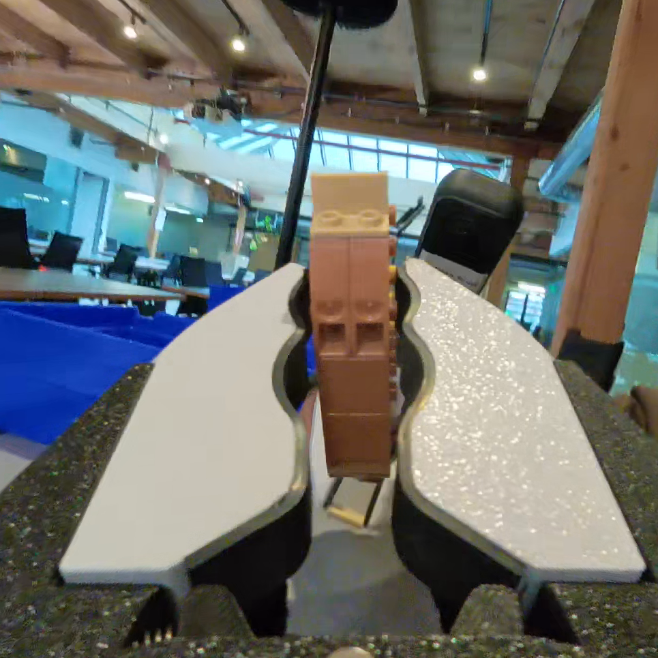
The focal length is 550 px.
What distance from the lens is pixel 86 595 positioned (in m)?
0.064

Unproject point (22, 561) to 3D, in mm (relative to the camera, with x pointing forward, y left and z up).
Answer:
(67, 35, -27)

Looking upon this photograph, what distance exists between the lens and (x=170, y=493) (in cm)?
7.4

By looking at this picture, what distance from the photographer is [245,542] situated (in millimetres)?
69

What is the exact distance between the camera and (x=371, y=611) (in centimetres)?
31.2

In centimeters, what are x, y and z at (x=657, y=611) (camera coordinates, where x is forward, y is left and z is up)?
(5.8, -3.5, -3.0)

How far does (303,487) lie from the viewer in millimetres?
74

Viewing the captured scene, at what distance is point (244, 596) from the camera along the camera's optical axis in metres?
0.074

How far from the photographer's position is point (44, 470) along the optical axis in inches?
3.08

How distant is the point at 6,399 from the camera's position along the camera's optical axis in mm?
472

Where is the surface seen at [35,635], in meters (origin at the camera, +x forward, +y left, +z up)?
(0.060, 0.030, -0.032)

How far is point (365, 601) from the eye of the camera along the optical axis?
32.2 centimetres
